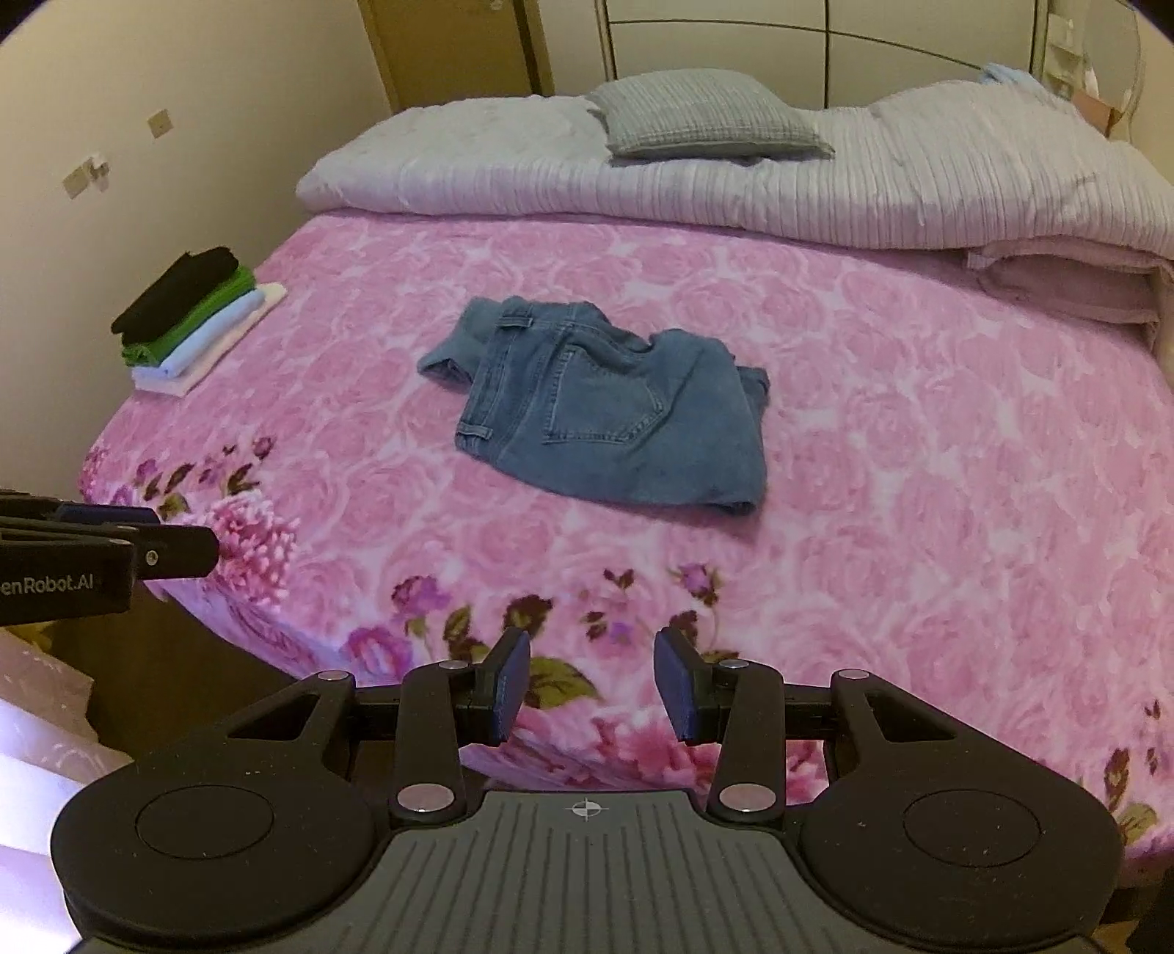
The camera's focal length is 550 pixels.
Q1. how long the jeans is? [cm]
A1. roughly 34.0 cm

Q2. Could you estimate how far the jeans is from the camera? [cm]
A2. roughly 60.0 cm

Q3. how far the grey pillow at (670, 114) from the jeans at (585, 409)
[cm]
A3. roughly 68.4 cm

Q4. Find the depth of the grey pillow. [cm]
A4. roughly 82.2 cm

